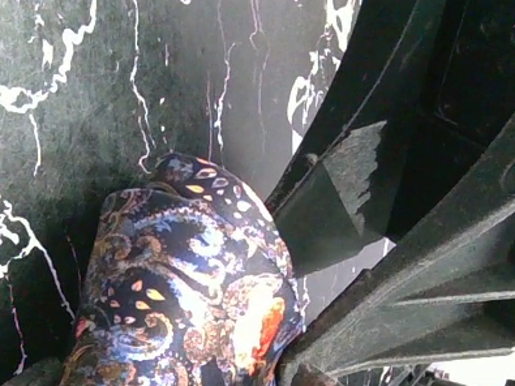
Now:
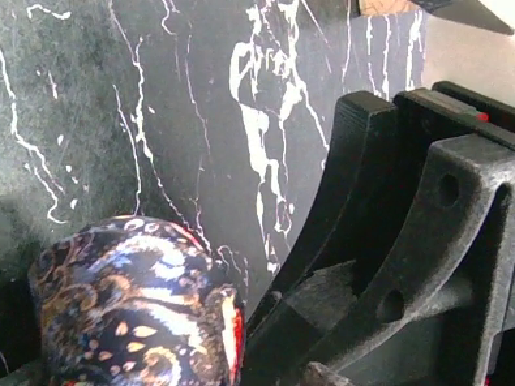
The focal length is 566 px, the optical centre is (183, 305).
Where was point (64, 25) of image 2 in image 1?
[184, 9]
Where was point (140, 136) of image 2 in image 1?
[217, 123]
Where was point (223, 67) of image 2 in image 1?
[285, 91]
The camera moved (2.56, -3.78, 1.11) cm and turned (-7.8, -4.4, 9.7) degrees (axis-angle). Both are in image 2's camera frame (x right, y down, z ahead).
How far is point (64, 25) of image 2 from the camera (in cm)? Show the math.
In image 1: (184, 9)
Lens distortion: small
Corrected for the turn = (184, 9) rotated by (7.8, 4.4, -9.7) degrees = (168, -96)
Parallax in y = -96 - 25 = -121 px
Pixels from centre = -96 - 305 = -401 px
Depth = (focal length × move down - pixels from centre × move ahead) / parallax = (566 × (-3.78) - (-401) × 1.11) / (-121) = (-2139.48 - (-445.11)) / (-121) = -1694.37 / (-121) = 14.0 cm
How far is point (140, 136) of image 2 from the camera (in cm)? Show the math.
In image 1: (217, 123)
Lens distortion: small
Corrected for the turn = (217, 123) rotated by (7.8, 4.4, -9.7) degrees = (224, 25)
Parallax in y = 25 - 136 = -111 px
Pixels from centre = 25 - 305 = -280 px
Depth = (focal length × move down - pixels from centre × move ahead) / parallax = (566 × (-3.78) - (-280) × 1.11) / (-111) = (-2139.48 - (-310.8)) / (-111) = -1828.68 / (-111) = 16.5 cm
